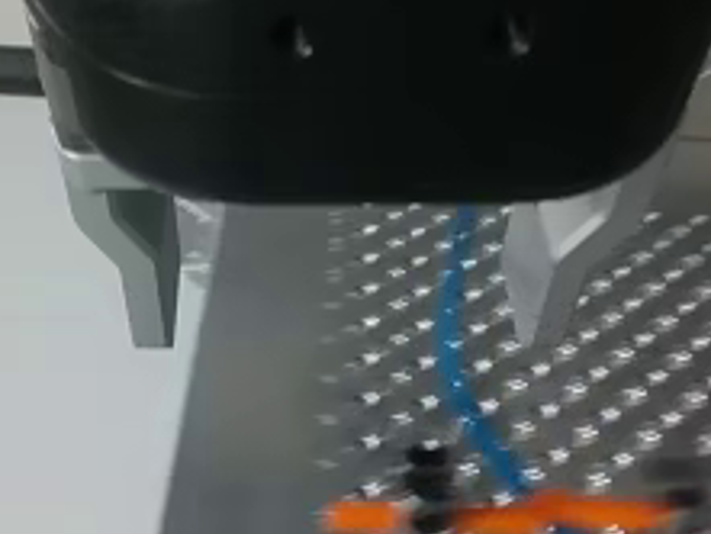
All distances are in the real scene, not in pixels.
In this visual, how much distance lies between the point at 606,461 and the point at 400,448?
0.067 meters

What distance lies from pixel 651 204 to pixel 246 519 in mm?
243

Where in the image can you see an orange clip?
(497,519)

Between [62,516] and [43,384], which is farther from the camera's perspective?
[43,384]

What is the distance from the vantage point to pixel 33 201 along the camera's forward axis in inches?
17.85

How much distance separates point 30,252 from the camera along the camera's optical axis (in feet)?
1.385

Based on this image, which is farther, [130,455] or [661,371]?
[661,371]

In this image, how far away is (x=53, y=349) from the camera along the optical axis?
374 millimetres

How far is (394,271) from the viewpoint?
396 mm

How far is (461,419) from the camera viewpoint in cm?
33.1

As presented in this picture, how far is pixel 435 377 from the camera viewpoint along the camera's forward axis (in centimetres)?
34.8

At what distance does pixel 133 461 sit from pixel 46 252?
0.134 meters

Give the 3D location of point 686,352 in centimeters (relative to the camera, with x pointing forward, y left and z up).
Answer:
(36.7, -12.0, -3.1)

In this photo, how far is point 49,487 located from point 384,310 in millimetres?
138

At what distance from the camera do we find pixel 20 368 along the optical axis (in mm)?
365

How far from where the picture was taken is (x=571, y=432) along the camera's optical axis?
331mm

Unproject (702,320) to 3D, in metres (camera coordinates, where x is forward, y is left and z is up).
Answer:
(0.382, -0.130, -0.020)

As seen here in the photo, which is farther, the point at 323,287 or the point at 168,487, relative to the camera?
the point at 323,287
